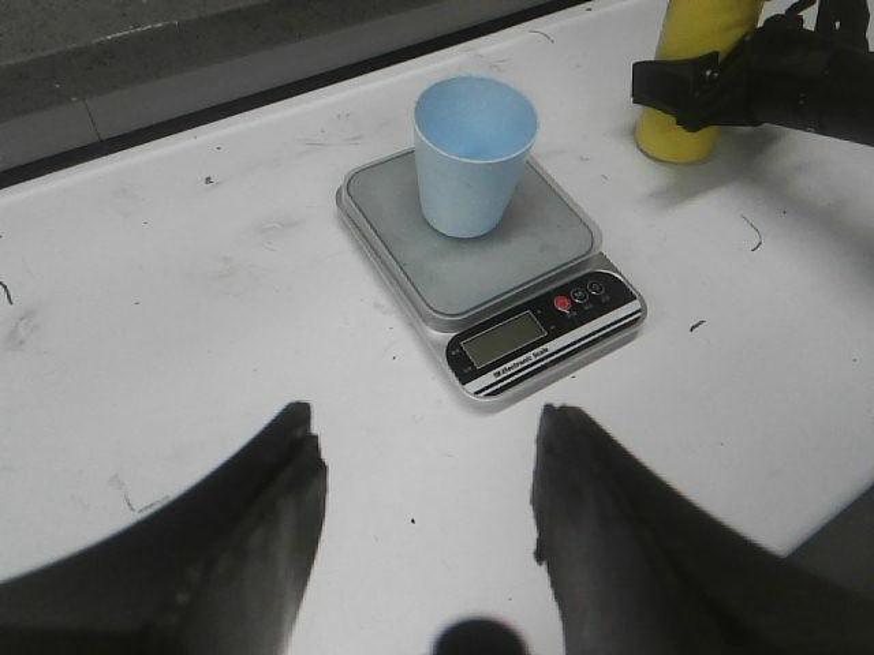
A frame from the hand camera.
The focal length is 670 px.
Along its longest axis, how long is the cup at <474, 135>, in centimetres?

It comes to about 10 centimetres.

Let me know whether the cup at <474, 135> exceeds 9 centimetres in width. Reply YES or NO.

NO

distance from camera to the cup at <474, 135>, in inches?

The camera is 17 inches from the cup at <474, 135>.

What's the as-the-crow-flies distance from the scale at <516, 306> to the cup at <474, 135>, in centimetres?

About 12 centimetres apart.

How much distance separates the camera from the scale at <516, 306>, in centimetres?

Approximately 44 centimetres.

